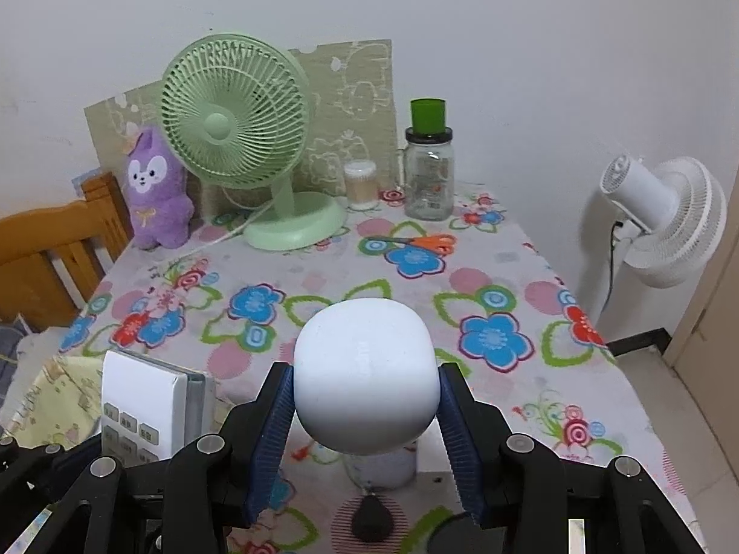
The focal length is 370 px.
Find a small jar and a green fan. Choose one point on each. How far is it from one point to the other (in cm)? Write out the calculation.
Small jar: at (359, 171), depth ≈ 59.5 cm
Green fan: at (234, 100), depth ≈ 37.6 cm
Offset across the image ≈ 14.4 cm
Depth offset = 59.5 − 37.6 = 21.9 cm
Distance = √(offset across the image² + depth offset²) = √(14.4² + 21.9²) = 26.2 cm
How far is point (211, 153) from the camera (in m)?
0.422
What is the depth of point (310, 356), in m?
0.114
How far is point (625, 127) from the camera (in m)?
0.628
